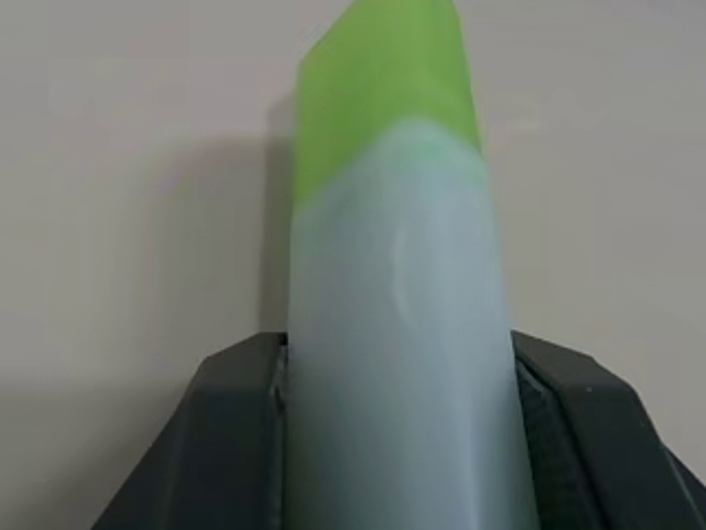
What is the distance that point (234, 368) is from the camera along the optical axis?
8.1cm

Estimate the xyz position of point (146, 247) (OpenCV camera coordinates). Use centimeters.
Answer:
(-3.0, -0.2, 12.7)

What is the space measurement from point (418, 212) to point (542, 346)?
0.02 metres

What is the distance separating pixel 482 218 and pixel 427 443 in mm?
31

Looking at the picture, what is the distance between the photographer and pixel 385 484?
0.243 ft

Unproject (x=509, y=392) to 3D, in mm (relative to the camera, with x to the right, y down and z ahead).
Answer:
(15, 12, 82)

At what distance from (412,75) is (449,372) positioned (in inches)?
1.59

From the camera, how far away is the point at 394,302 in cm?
8.5

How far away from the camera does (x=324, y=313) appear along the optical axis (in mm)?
89

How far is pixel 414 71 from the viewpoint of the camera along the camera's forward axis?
4.15 inches

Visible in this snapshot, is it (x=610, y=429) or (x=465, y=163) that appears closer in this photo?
(x=610, y=429)

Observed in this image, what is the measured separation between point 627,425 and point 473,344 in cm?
1.8

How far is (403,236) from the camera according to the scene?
90mm

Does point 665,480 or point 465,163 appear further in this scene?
point 465,163

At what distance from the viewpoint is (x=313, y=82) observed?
11.4 centimetres

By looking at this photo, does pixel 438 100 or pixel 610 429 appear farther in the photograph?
pixel 438 100

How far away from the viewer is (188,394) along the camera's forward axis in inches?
2.97

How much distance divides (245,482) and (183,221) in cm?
7.3

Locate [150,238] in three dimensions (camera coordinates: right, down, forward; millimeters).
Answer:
(-30, -4, 128)

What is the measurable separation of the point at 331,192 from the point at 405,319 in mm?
21

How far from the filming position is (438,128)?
100 mm
